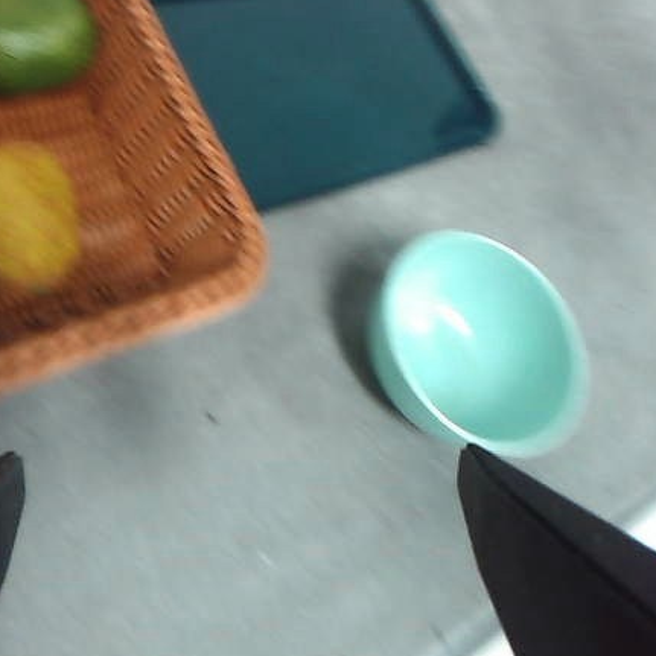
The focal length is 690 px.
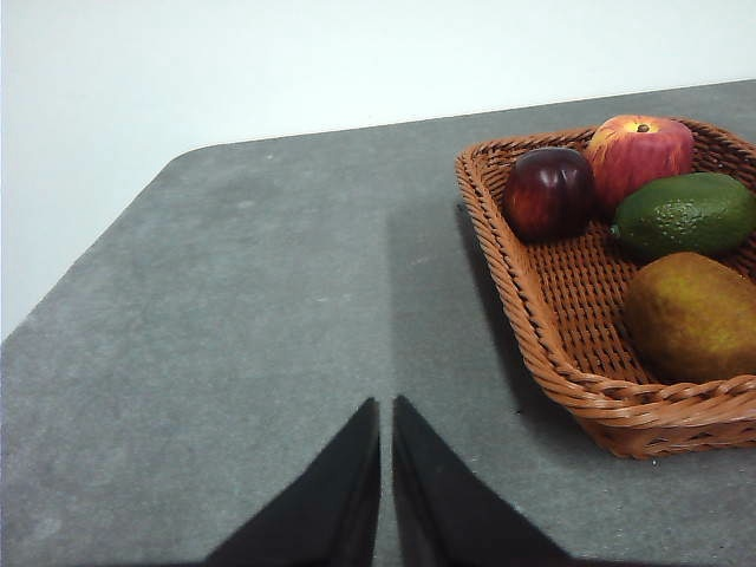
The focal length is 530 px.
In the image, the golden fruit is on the right.
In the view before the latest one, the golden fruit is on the left.
